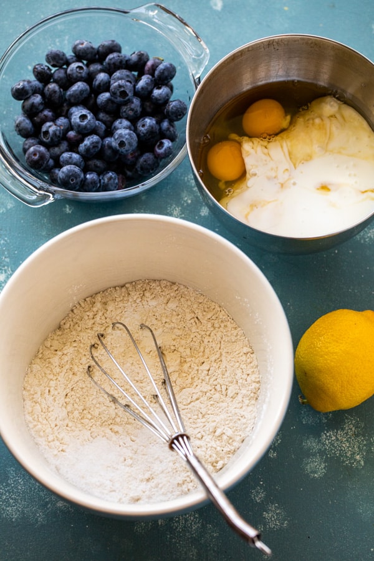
Depth estimate for the raw egg at (265, 118), please. Give it in meters.
=> 0.692 m
How far does the whisk handle at (225, 505) lie from the point of view of this shot, in meters?
=> 0.511 m
Could you estimate how far the glass bowl handle at (176, 35) is from the camera, in meters?
=> 0.713 m
What is the distance between the camera and the pile of blueberry at (97, 116), in meters?
=> 0.699 m
